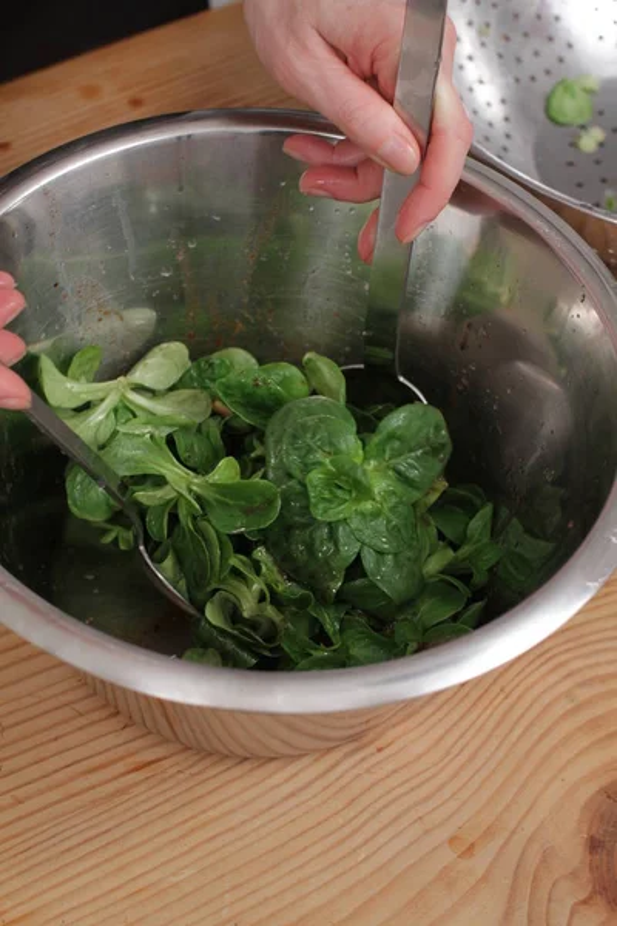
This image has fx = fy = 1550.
[request] Range to pixel (411, 429) (metres)?
[reply] 0.692 m.
[request] Depth reading at the green leaf located at (412, 446) (metres)?
[reply] 0.693 m.
[request] Which object lies further away from the lens, pixel (3, 10) or pixel (568, 770)?
[reply] Pixel (3, 10).
[request] Is the metal serving utensil located at (105, 483) at less than 1 m from the camera? (Y/N)
[reply] Y.
